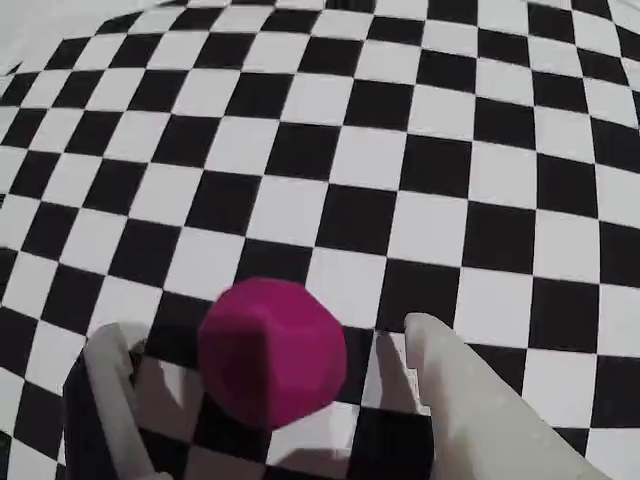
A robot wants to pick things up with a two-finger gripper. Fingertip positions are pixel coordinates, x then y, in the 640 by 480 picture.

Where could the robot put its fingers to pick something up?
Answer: [[193, 436], [368, 298]]

